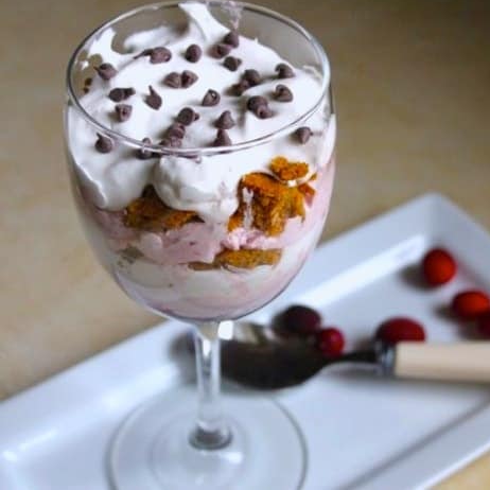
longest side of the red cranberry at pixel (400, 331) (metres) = 0.019
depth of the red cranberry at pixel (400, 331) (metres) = 0.644
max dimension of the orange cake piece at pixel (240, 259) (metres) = 0.028
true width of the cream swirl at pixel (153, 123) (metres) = 0.066
